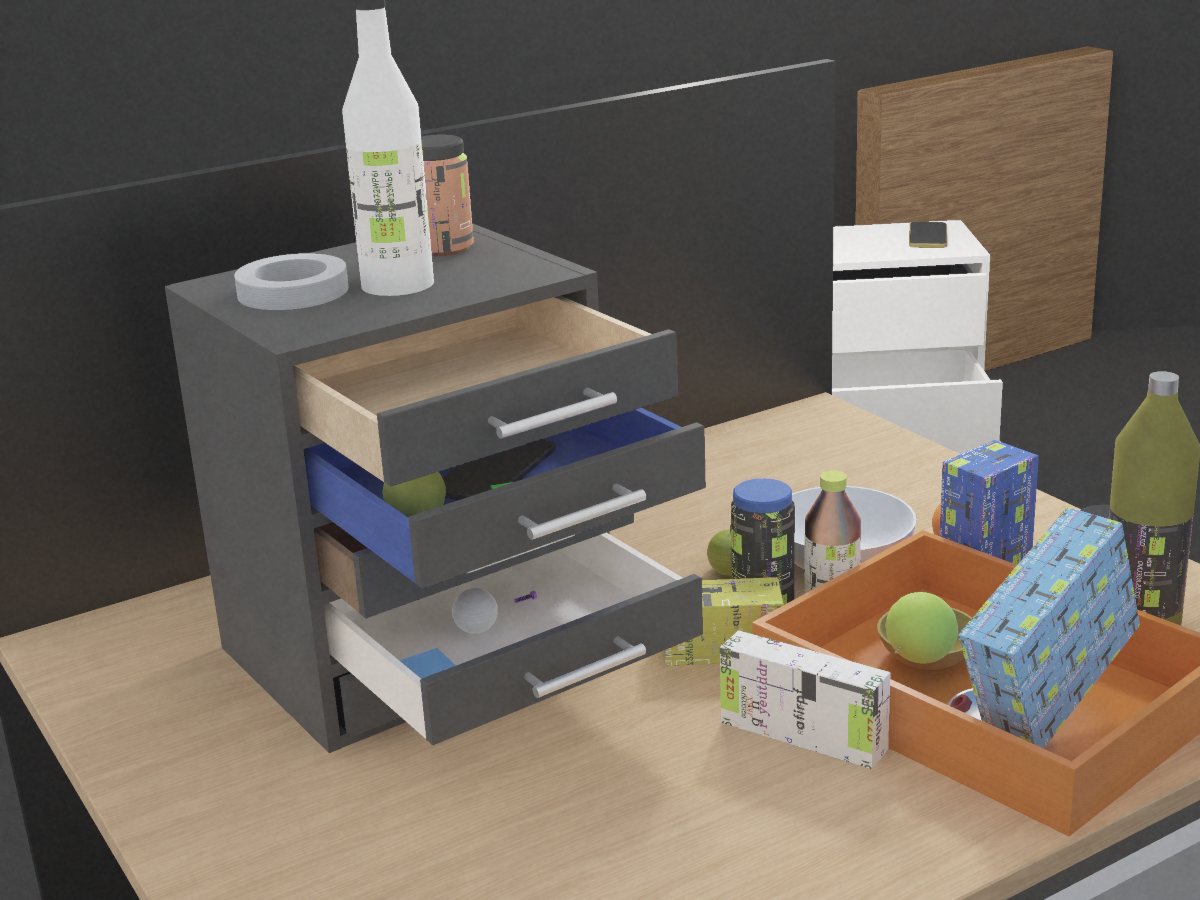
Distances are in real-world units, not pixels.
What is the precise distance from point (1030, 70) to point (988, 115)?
0.571ft

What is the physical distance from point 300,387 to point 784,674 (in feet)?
1.846

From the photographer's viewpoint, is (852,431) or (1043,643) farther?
(852,431)

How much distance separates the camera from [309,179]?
2.022m

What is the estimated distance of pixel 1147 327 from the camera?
494.1 centimetres

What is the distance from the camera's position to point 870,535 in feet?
6.919

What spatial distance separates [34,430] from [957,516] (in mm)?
1084

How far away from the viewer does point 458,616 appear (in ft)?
5.666

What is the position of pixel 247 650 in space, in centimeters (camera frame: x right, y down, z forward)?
(-39.8, 22.6, 187.5)

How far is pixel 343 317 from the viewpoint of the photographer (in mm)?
1654

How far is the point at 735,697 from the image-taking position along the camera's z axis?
1.735 m

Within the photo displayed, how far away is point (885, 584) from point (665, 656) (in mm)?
280

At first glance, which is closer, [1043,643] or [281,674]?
[1043,643]

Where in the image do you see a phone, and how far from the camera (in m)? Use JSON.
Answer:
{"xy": [496, 469], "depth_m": 1.692}

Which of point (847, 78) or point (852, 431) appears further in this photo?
point (847, 78)

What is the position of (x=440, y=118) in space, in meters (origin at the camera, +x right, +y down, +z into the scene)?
(-0.444, -0.922, 4.625)

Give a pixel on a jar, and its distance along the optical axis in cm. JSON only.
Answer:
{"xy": [764, 533], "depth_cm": 191.0}

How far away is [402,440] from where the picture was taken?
1474 millimetres

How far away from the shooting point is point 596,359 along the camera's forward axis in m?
1.573
